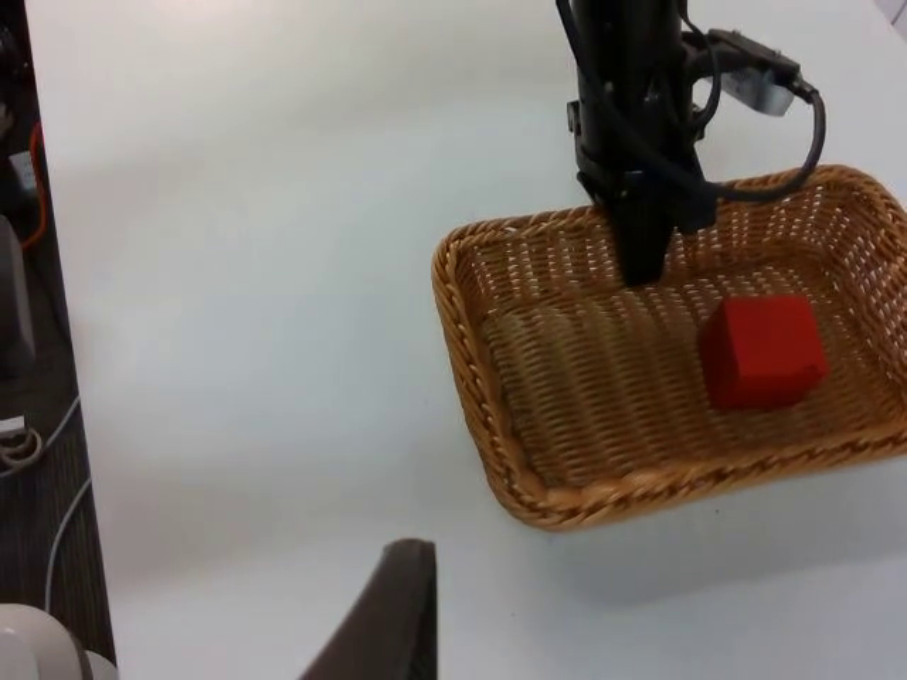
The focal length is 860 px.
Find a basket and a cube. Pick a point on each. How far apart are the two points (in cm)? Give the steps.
Basket: pixel (468, 354), depth ≈ 47.0 cm
Cube: pixel (761, 352), depth ≈ 47.8 cm
Offset in the image plane ≈ 16.1 cm
Depth offset = 47.8 − 47.0 = 0.8 cm
Distance = √(offset in the image plane² + depth offset²) = √(16.1² + 0.8²) = 16.1 cm
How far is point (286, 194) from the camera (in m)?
0.588
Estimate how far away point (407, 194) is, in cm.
59.6
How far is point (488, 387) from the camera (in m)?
0.461
